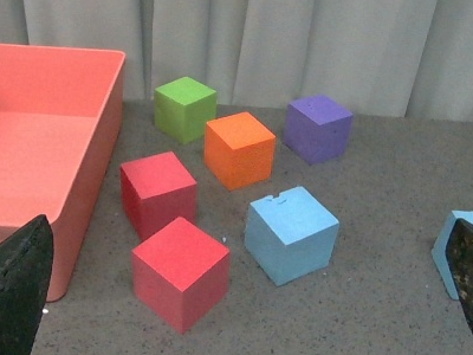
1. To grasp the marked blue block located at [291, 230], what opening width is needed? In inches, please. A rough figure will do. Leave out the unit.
4
